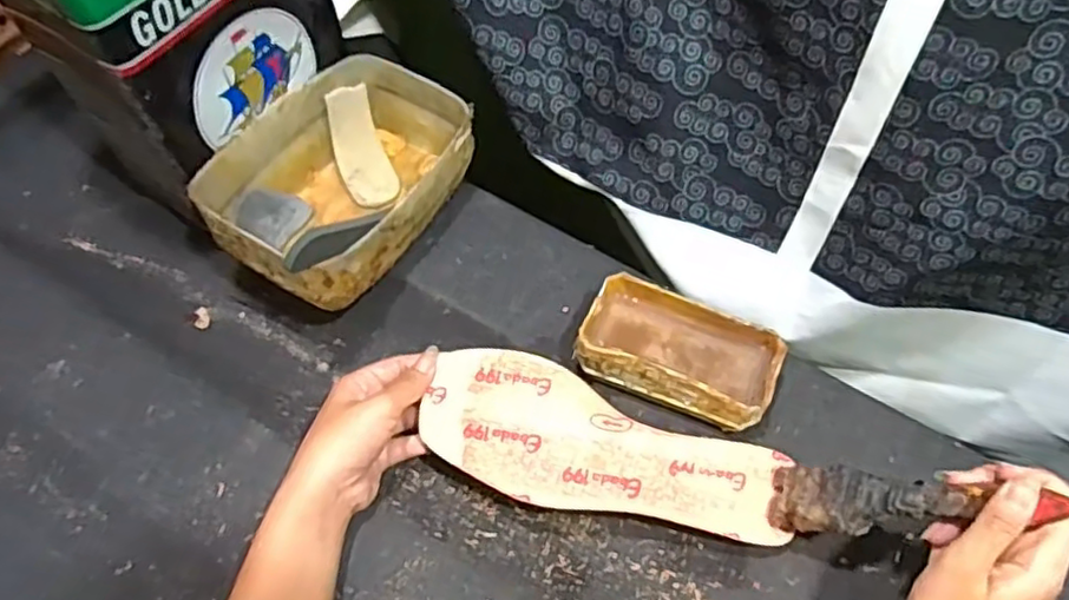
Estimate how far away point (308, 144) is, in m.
0.486
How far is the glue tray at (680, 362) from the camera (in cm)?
50.3
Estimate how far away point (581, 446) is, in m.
0.464
